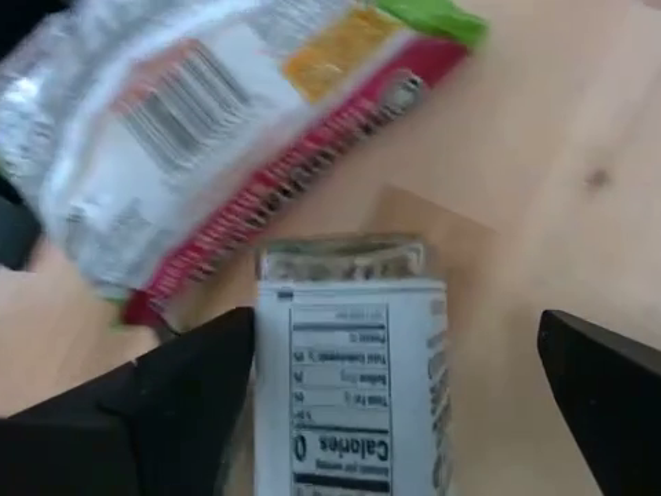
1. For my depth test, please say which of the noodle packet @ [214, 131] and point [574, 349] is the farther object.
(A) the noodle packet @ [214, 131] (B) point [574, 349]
(A) the noodle packet @ [214, 131]
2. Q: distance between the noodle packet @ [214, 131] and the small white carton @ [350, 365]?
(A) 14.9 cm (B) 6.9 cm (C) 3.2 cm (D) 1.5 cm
(B) 6.9 cm
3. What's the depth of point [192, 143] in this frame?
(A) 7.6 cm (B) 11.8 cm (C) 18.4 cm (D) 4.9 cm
(B) 11.8 cm
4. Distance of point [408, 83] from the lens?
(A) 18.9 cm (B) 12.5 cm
(B) 12.5 cm
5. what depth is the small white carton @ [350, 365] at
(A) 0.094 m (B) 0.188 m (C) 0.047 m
(A) 0.094 m
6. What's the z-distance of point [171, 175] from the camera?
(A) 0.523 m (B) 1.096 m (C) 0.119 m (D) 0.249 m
(C) 0.119 m
